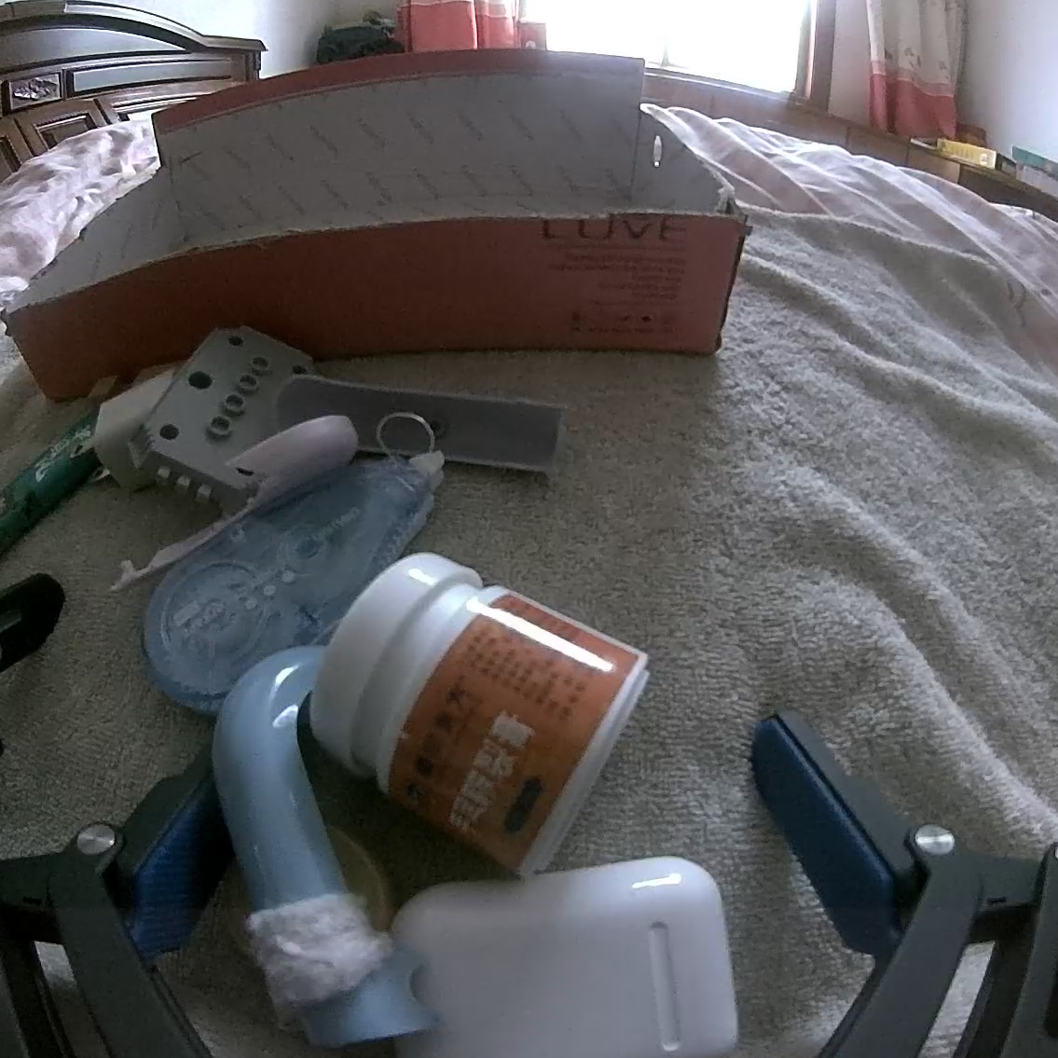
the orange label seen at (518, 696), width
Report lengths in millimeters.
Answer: I'd estimate 22 mm.
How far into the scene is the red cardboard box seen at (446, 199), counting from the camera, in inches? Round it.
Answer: About 11 in.
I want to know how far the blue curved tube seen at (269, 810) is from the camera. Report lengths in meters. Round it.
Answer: 0.07 m from the camera.
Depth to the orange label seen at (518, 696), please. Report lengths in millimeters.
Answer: It's 71 mm away.
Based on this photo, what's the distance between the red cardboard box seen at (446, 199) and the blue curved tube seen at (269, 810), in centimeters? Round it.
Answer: About 30 cm, straight-line.
